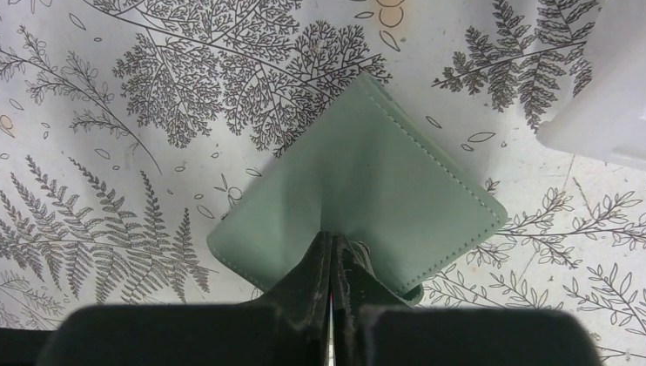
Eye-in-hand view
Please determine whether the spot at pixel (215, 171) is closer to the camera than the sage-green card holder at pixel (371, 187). no
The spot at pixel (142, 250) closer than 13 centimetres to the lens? no
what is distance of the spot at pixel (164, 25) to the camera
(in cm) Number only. 15.6
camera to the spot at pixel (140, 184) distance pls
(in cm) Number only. 18.9
